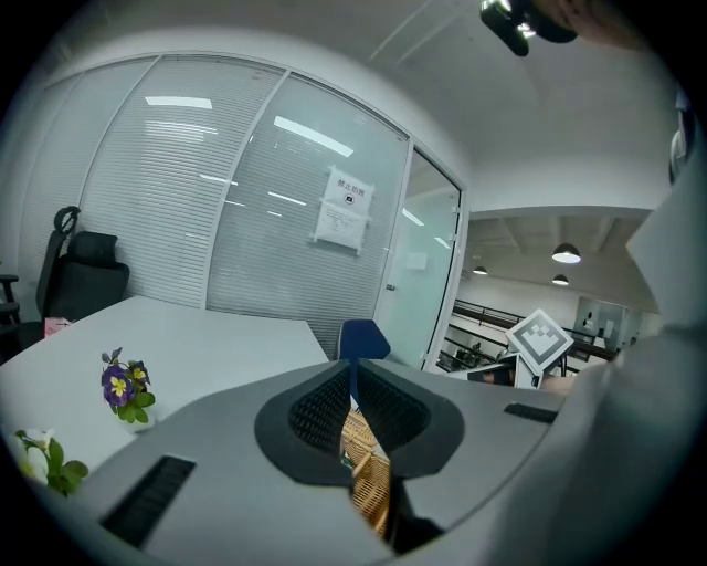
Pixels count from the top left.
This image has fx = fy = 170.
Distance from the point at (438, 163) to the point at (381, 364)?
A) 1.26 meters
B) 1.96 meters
B
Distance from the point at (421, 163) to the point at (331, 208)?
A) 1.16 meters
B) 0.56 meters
A
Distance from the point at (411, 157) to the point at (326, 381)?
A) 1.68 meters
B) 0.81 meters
A
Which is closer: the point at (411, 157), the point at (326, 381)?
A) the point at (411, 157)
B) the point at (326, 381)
B
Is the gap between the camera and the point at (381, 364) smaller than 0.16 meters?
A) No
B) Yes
B
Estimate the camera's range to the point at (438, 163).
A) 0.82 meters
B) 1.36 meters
B
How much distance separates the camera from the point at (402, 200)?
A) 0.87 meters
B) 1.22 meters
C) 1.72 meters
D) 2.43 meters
B
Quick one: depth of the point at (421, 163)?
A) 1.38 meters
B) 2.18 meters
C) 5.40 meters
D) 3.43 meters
A
